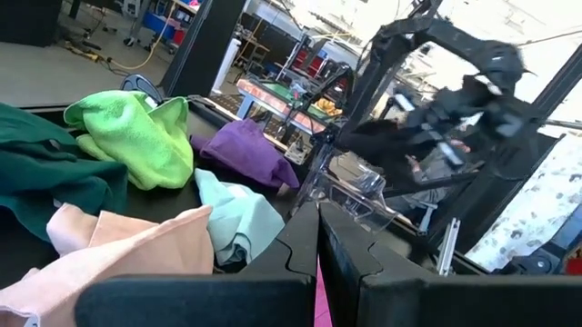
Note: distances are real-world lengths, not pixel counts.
straight-line distance the point at (179, 67) to the point at (344, 28) = 2.31 meters
closest between the point at (20, 73) and the point at (344, 28) = the point at (20, 73)
the point at (245, 158) camera distance = 0.57 meters
